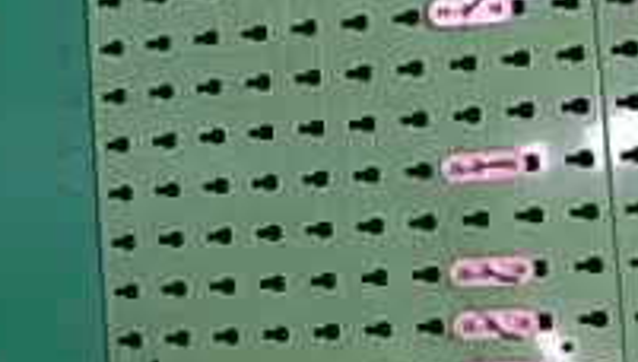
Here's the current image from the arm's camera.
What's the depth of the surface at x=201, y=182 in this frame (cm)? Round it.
69 centimetres
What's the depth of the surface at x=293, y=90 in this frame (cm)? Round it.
68 centimetres
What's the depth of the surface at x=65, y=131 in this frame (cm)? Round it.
70 centimetres
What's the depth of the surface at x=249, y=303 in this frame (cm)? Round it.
68 centimetres
